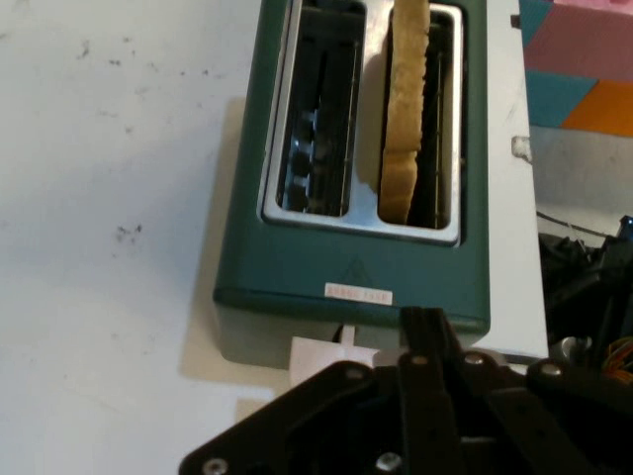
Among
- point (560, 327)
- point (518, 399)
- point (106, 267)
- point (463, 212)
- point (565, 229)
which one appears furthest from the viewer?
point (565, 229)

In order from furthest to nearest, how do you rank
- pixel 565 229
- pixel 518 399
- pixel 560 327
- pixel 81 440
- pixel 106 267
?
pixel 565 229
pixel 560 327
pixel 106 267
pixel 81 440
pixel 518 399

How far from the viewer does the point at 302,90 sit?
0.387 metres

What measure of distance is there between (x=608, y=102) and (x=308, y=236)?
0.997 meters

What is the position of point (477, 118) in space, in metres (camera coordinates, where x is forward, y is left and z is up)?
(0.304, -0.081, 0.060)

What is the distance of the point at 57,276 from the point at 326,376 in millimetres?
334

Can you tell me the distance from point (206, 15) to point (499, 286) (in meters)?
0.328

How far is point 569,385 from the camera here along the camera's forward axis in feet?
0.432

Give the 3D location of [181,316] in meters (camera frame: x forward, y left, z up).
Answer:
(0.413, 0.093, -0.055)

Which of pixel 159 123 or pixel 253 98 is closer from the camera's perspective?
pixel 253 98

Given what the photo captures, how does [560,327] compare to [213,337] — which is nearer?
[213,337]

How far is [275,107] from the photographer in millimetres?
298

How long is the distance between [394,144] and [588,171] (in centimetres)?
101.0

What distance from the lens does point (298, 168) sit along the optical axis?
1.228 ft

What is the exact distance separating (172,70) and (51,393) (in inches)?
10.26

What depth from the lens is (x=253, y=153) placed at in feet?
0.934

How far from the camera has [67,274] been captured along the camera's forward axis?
0.416 metres

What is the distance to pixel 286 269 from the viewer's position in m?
0.263

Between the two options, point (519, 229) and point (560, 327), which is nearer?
point (519, 229)

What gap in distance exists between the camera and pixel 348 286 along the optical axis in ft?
0.862

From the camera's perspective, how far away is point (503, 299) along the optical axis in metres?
0.438

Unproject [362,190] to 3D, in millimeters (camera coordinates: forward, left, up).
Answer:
(280, -21, 22)

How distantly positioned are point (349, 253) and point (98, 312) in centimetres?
21.9
